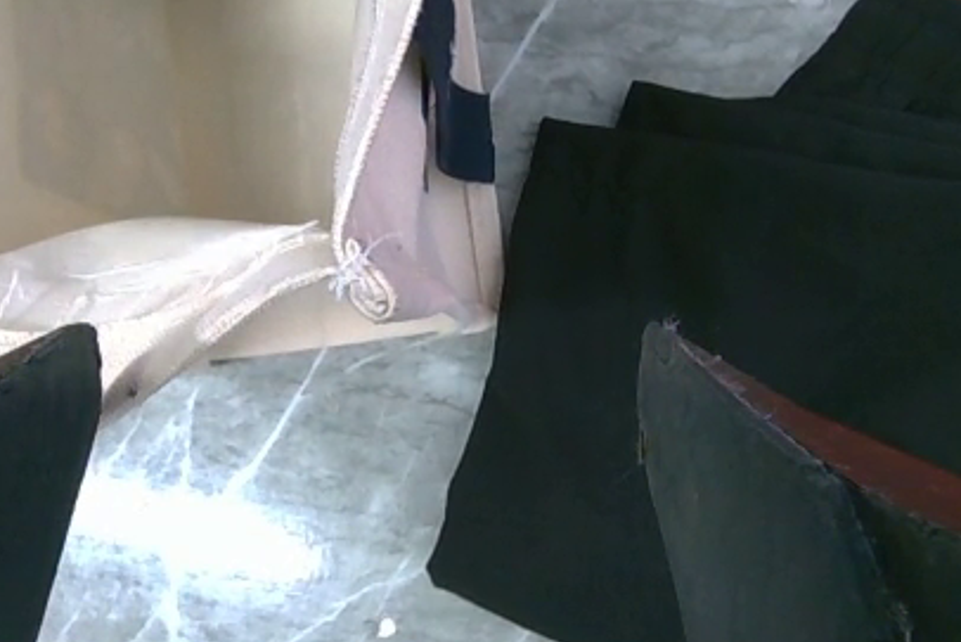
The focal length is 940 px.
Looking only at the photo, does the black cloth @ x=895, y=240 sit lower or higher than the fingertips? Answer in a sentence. The black cloth @ x=895, y=240 is higher in the photo.
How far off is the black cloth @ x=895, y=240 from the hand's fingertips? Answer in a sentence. The black cloth @ x=895, y=240 sits 25.6 cm from the gripper's fingertips.
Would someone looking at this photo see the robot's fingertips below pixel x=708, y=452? No.
